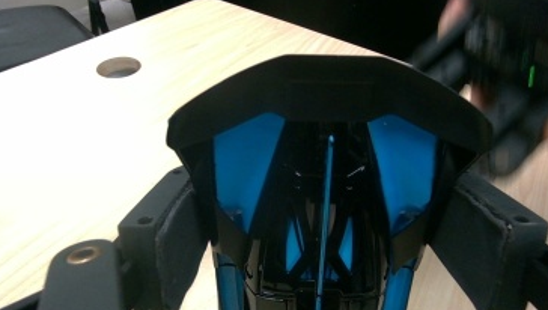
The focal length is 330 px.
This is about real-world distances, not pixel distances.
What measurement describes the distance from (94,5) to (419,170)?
1.050 metres

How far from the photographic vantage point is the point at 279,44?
46.3 cm

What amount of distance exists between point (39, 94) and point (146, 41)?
0.488 ft

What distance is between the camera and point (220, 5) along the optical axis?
54.3 cm

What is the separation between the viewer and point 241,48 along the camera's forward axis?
44.6cm

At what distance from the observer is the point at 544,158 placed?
328mm

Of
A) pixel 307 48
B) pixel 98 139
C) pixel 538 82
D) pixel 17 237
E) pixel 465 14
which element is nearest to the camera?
pixel 538 82

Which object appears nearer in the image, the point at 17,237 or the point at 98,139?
the point at 17,237

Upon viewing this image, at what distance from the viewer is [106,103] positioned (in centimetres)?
34.5

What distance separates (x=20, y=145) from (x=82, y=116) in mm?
56

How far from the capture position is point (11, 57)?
0.836m

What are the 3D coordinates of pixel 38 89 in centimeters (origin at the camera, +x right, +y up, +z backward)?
(-24.9, 6.9, -35.4)

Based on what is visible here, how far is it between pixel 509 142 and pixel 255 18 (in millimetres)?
452

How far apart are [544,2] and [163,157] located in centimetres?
27.3

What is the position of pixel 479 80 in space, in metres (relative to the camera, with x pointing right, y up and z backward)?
(0.108, 0.039, -0.168)

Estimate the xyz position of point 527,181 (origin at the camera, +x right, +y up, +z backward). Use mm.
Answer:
(244, -25, -303)

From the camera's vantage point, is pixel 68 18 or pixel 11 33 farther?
pixel 68 18

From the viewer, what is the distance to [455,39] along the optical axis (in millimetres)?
167

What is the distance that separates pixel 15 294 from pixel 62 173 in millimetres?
101

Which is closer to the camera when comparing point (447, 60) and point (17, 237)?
point (447, 60)

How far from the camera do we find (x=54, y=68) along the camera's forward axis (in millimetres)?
383

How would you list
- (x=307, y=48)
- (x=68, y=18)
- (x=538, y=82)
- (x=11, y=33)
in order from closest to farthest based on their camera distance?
(x=538, y=82), (x=307, y=48), (x=11, y=33), (x=68, y=18)

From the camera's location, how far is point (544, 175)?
31.0cm
